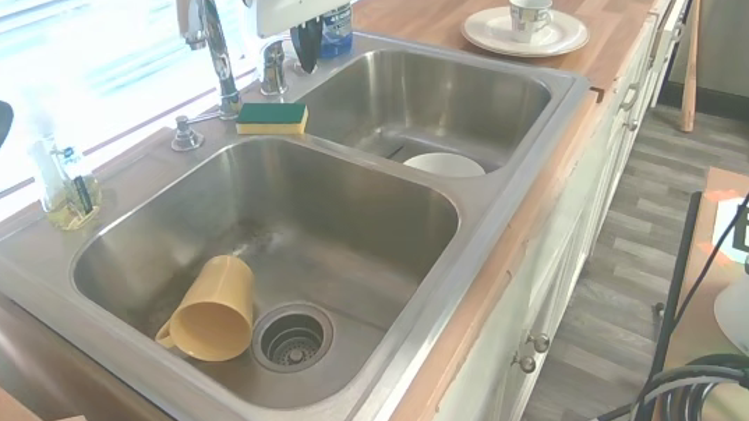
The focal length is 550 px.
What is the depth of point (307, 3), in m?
0.799
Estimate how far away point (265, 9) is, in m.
0.751
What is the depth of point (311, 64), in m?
0.878
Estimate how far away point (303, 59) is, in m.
0.871
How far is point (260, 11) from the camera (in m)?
0.746
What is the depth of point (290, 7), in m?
0.781
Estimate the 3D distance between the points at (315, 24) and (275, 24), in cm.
8.4
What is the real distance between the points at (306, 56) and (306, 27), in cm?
5.0
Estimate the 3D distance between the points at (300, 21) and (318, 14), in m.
0.035
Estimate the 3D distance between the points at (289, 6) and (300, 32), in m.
0.057
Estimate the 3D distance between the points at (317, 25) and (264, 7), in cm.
11.5
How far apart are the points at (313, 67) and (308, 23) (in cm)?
8.2
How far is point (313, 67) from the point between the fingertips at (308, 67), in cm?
1.1
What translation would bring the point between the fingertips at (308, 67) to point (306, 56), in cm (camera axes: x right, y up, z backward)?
-0.1, 1.3, 3.3
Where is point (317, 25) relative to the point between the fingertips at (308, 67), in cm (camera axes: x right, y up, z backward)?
1.8, 5.8, 4.9
